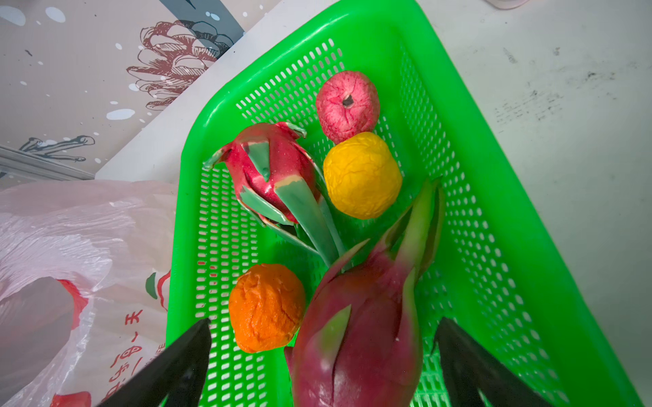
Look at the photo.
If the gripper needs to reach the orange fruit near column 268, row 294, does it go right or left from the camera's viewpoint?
left
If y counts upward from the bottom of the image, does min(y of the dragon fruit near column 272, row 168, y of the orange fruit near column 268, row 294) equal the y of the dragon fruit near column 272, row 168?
no
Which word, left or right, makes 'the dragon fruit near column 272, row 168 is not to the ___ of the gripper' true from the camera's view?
right
